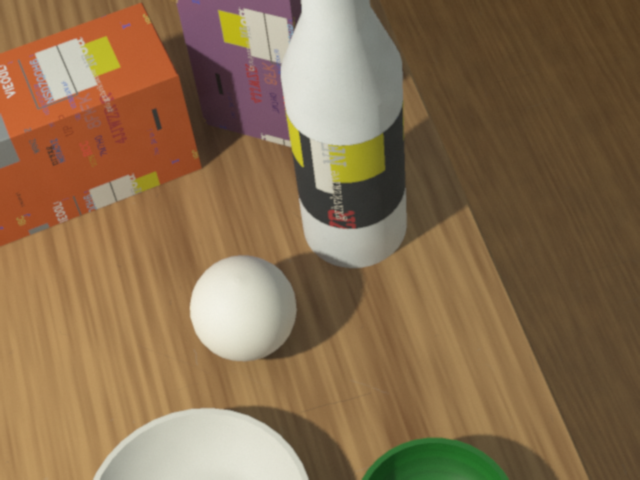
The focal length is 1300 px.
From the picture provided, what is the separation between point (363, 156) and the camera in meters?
0.651

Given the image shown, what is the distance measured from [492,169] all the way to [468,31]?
26.7 centimetres

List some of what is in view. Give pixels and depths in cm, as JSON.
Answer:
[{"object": "ball", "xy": [243, 308], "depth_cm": 66.7}]

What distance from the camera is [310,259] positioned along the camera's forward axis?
0.743 metres

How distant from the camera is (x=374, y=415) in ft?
2.252

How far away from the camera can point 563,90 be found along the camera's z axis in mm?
1937

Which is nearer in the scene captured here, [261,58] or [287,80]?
[287,80]

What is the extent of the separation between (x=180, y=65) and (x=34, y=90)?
0.140 m

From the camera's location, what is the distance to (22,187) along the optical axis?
0.730 m

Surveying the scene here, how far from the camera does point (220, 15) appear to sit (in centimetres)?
70.7

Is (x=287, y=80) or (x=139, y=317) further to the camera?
(x=139, y=317)

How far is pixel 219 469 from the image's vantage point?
671 mm

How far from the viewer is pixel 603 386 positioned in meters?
1.667

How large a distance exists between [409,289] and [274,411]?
0.342 ft

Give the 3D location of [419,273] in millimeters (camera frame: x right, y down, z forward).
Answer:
(56, 19, 733)

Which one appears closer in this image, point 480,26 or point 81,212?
point 81,212

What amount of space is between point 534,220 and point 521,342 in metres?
1.129

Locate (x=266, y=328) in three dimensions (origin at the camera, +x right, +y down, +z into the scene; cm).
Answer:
(-2.8, 4.6, 67.2)
